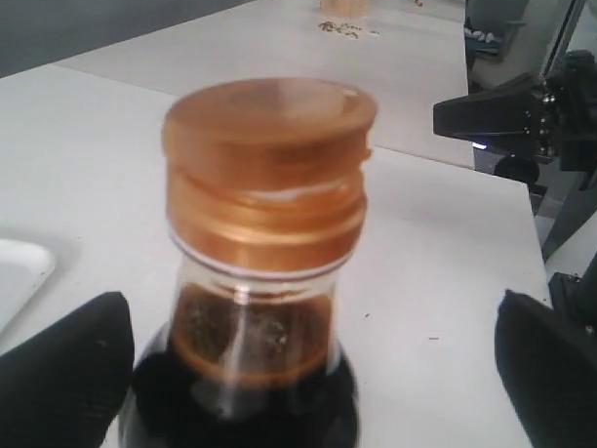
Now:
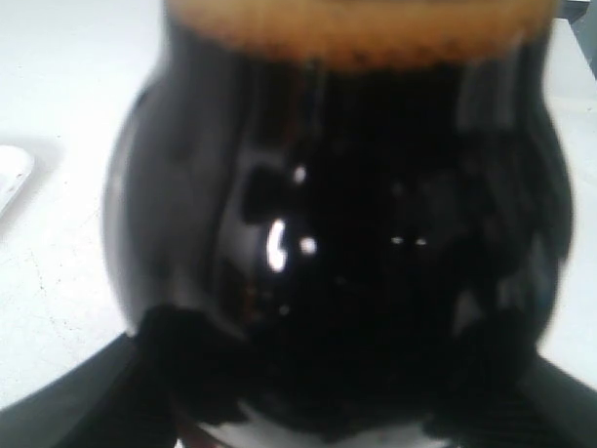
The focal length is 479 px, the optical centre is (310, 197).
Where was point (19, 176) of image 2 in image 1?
[42, 274]
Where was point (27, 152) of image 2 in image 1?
[51, 252]
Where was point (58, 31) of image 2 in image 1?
[93, 136]
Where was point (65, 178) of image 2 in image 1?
[79, 280]
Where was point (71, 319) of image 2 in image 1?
hidden
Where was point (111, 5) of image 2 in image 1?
[143, 116]
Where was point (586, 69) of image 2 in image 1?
[534, 235]
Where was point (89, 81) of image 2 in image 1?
[112, 189]
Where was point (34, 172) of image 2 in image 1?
[53, 271]
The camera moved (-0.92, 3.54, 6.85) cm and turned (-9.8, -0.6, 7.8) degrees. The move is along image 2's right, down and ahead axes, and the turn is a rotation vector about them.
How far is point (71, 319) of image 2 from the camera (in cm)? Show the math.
Match in image 1: hidden, so can't triangulate
Depth ~ 23.3 cm
